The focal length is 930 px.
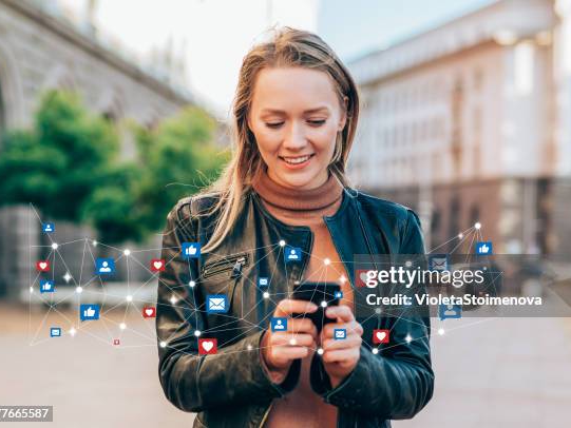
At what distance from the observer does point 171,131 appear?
24.2m

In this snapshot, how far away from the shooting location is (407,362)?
2.22 metres

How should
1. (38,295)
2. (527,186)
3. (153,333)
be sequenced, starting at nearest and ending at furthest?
1. (153,333)
2. (38,295)
3. (527,186)

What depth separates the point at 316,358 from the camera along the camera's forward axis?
200 cm

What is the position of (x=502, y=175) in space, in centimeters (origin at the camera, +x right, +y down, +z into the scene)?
(1215, -215, 5200)

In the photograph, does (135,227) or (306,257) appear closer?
(306,257)

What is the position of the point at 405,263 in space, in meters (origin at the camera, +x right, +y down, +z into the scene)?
(0.30, 0.12, 2.31)

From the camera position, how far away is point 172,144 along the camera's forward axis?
23.6m

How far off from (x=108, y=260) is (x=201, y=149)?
21919 millimetres

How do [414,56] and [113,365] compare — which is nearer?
[113,365]

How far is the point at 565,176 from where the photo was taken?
49.0 metres

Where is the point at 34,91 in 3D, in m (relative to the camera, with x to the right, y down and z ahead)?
(-6.63, -3.25, 24.70)

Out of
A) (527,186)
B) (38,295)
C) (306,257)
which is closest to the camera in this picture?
(306,257)

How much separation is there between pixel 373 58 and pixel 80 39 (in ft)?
139

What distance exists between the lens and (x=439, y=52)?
194 ft

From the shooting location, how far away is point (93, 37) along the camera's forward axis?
93.6 ft

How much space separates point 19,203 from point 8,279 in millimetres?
3142

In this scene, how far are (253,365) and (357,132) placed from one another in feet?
2.31

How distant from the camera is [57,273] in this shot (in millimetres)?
19725

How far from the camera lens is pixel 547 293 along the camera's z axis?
8.74ft

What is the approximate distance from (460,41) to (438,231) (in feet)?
39.7

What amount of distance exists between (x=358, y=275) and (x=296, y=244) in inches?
6.5

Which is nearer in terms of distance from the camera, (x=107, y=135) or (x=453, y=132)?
(x=107, y=135)
